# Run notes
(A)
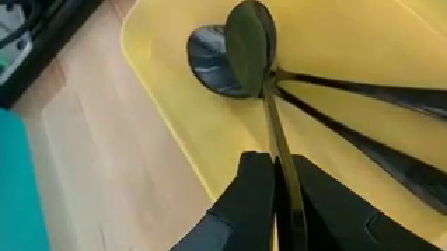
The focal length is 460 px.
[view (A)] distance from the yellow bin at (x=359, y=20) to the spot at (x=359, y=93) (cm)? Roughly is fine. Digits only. 4
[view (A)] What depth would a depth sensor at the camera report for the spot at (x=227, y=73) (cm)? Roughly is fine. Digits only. 26
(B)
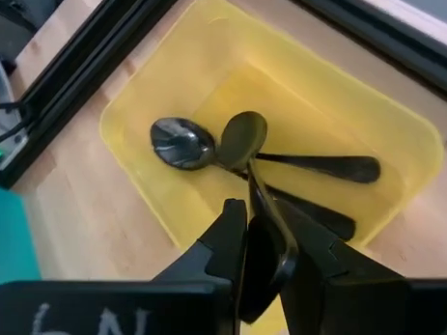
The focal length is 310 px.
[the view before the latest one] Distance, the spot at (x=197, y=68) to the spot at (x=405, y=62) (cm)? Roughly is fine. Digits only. 11
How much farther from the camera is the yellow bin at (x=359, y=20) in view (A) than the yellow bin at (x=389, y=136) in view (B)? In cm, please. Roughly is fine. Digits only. 5
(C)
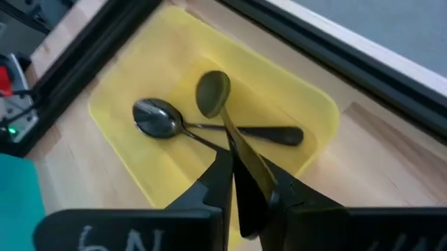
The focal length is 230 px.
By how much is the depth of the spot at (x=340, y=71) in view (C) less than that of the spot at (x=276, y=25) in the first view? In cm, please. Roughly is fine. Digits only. 9
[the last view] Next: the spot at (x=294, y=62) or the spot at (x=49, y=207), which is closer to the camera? spot at (x=294, y=62)
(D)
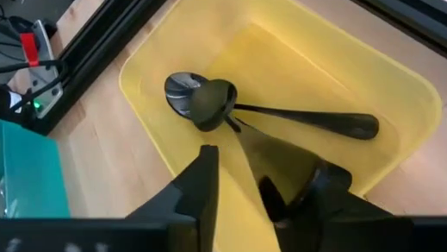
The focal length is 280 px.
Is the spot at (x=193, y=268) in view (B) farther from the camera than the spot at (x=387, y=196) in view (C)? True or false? False.
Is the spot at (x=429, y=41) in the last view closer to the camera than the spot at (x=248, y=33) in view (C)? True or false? True.
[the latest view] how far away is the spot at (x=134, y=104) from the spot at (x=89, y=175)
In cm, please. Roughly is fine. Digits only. 15
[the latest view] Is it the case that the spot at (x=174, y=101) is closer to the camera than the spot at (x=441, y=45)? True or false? False.
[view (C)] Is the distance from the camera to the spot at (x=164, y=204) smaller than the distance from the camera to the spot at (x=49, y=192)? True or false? True.
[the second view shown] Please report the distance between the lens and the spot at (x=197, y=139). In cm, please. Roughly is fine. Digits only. 24
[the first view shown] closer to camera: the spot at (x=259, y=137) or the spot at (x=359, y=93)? spot at (x=359, y=93)
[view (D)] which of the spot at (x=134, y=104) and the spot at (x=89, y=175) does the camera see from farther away spot at (x=89, y=175)
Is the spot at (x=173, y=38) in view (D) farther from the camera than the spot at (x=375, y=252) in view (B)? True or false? True.
